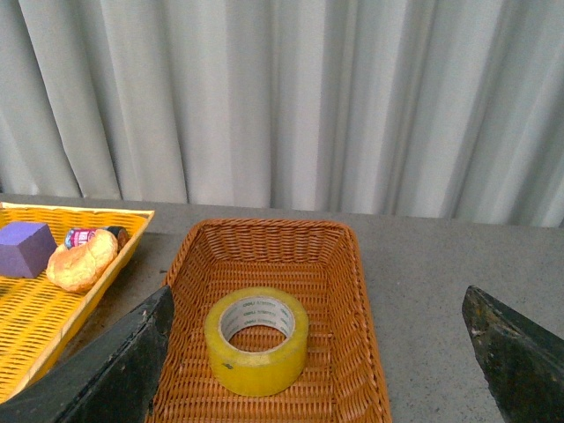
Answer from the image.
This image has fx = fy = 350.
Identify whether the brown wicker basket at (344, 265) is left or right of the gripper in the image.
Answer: Right, I think.
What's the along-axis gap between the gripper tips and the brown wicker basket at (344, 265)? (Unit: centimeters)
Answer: Around 30.4 centimetres to go.
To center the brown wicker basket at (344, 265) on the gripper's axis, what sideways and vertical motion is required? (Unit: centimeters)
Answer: Move the gripper 7.5 centimetres right and 22.8 centimetres down.
